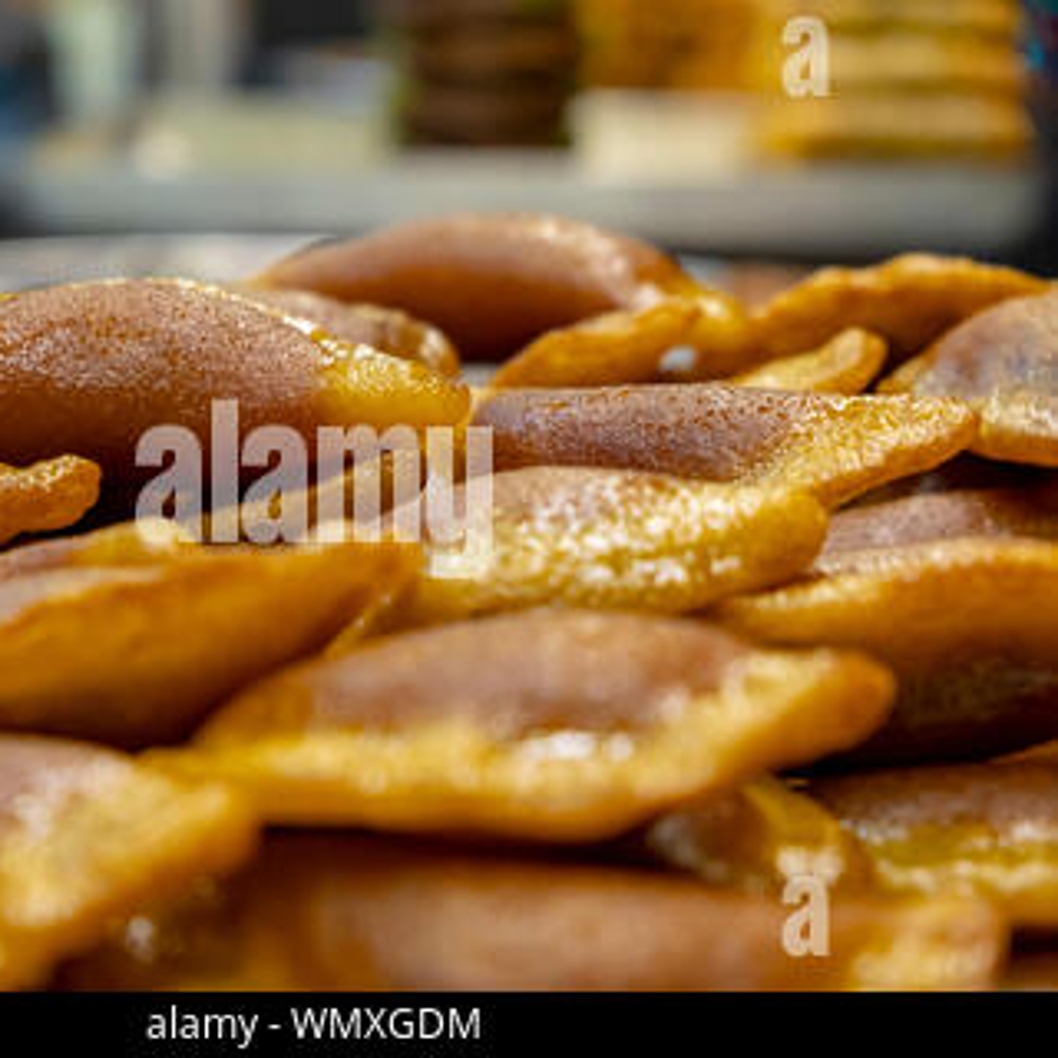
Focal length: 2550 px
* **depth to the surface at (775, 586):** 32 cm
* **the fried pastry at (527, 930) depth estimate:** 28 cm
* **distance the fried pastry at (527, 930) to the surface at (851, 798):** 5 cm
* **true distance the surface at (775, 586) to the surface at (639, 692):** 4 cm
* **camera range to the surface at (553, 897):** 28 cm
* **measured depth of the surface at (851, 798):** 31 cm
